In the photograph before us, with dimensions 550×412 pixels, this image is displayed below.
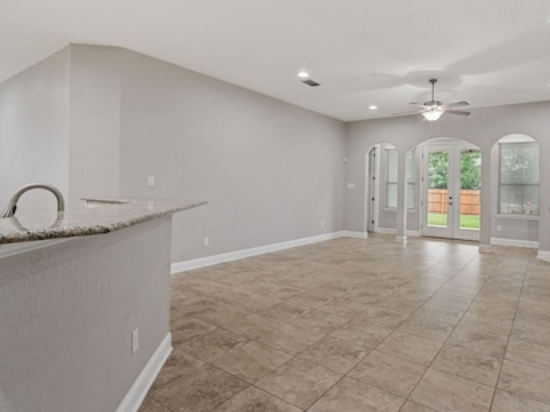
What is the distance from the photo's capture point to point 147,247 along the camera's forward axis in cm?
224

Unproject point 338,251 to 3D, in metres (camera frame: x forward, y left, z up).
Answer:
(6.55, -1.26, -0.86)

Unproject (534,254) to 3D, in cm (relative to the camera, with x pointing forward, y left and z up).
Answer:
(594, -500, -93)

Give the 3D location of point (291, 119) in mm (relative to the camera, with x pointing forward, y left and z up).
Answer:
(6766, -380, 1728)

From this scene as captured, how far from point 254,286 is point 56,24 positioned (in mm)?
3522

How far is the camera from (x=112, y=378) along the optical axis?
6.02 feet

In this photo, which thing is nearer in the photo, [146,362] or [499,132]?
[146,362]

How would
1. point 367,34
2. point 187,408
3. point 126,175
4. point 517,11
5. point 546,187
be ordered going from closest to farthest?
point 187,408 < point 517,11 < point 367,34 < point 126,175 < point 546,187

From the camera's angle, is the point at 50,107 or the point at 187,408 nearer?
the point at 187,408

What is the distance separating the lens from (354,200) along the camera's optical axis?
8185mm

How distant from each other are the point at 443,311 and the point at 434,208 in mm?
5525

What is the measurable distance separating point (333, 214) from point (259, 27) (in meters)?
5.24

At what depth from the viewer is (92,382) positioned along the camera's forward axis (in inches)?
64.3

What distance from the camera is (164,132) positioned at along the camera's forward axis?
4.87m

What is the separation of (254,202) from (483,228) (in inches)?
174

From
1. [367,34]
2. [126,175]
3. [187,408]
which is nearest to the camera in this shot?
[187,408]

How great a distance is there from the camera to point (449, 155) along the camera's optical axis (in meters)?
7.81

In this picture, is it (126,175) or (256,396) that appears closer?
(256,396)

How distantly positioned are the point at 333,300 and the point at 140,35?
3.58 m

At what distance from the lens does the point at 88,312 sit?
5.16 feet

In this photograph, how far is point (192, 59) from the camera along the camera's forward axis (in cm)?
462

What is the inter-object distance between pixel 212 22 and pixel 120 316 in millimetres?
2874

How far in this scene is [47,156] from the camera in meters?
4.98
